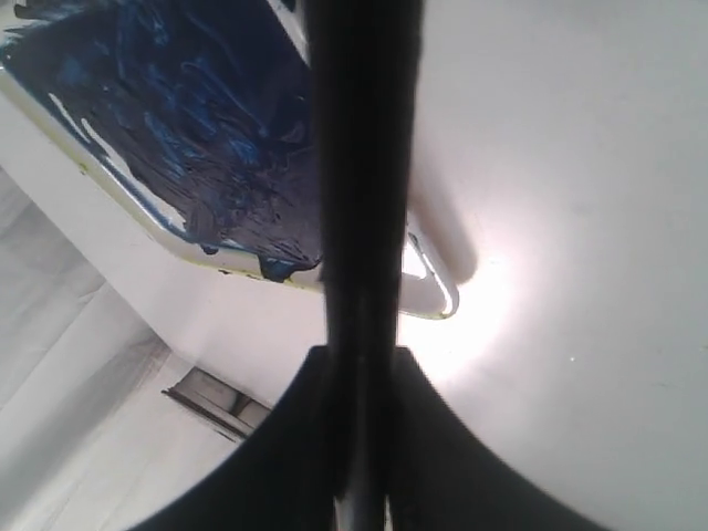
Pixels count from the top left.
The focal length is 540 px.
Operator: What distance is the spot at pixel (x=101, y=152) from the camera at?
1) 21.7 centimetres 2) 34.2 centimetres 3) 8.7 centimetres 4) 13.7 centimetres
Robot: 2) 34.2 centimetres
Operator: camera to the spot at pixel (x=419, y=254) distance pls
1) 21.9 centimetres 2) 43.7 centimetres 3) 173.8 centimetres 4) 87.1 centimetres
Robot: 1) 21.9 centimetres
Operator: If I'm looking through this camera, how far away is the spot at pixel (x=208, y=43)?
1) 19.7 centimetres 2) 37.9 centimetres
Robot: 1) 19.7 centimetres
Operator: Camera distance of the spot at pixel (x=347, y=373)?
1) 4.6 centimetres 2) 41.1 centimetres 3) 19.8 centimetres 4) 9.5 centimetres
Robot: 4) 9.5 centimetres
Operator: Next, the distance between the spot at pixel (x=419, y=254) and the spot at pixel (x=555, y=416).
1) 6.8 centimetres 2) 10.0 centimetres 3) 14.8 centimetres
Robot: 3) 14.8 centimetres
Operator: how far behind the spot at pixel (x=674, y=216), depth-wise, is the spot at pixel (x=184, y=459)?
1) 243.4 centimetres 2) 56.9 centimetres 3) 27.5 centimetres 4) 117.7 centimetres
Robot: 4) 117.7 centimetres
